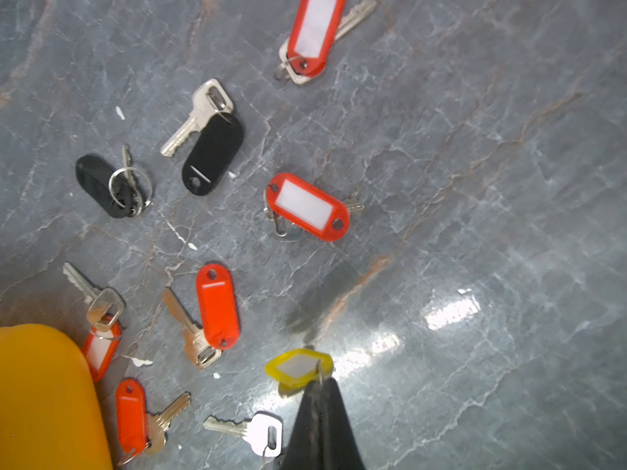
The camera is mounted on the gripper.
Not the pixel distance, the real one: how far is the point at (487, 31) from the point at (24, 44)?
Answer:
Estimated: 28.0 cm.
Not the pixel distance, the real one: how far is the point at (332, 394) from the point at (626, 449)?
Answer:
Estimated: 16.5 cm.
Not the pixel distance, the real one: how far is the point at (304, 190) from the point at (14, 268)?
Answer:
Estimated: 22.0 cm.
